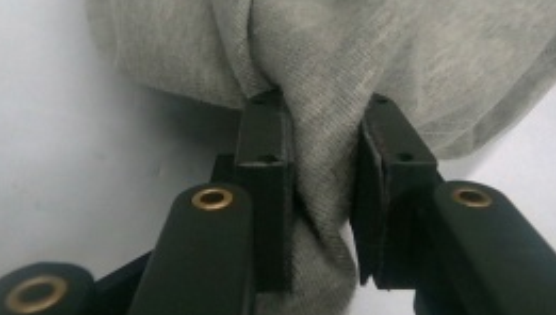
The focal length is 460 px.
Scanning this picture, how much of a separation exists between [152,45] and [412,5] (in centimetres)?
6.6

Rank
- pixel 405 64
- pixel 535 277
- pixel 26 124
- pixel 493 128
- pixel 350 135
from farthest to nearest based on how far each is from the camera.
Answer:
pixel 493 128 → pixel 26 124 → pixel 405 64 → pixel 350 135 → pixel 535 277

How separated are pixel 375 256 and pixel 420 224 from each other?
13 millimetres

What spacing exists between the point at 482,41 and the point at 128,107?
0.414 ft

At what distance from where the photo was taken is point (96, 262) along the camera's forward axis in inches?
5.39

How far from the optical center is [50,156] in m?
0.146

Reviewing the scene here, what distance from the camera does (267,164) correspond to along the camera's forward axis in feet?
0.272

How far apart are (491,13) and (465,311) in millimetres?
139

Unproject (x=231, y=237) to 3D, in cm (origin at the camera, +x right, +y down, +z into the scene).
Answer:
(-0.7, 1.2, 6.9)

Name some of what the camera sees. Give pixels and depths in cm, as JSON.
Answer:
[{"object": "grey cloth", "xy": [324, 150], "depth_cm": 9.9}]

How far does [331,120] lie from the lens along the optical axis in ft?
0.328

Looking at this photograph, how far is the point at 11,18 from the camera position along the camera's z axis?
0.535 feet

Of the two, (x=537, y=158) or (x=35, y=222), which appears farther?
(x=537, y=158)

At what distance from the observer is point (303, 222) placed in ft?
0.328

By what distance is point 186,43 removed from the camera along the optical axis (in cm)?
11.8

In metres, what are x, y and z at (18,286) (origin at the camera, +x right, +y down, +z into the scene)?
(-0.035, 0.017, 0.062)

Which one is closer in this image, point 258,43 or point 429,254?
point 429,254

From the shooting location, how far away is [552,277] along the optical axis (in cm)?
6.0
